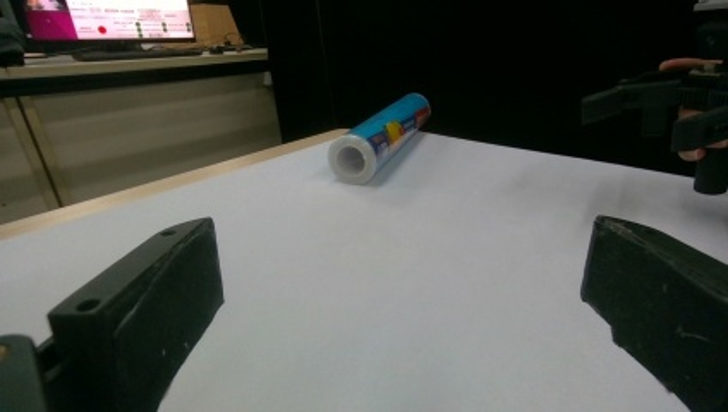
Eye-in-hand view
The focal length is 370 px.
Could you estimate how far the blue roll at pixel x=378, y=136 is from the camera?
~43.9 cm.
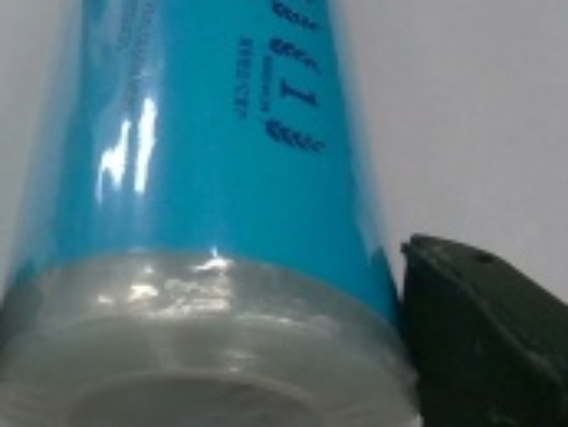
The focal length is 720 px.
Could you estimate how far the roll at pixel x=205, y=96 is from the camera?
~8.4 cm.
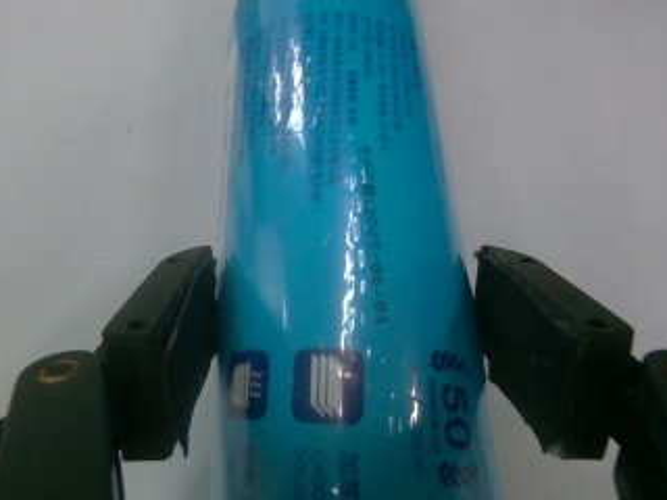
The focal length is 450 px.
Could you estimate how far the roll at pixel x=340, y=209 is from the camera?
~7.6 cm.
